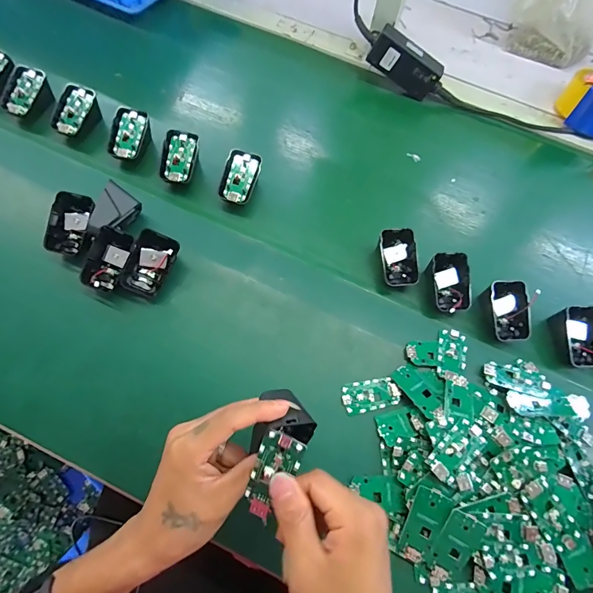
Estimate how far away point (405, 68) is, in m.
0.553
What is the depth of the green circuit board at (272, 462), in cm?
26.1
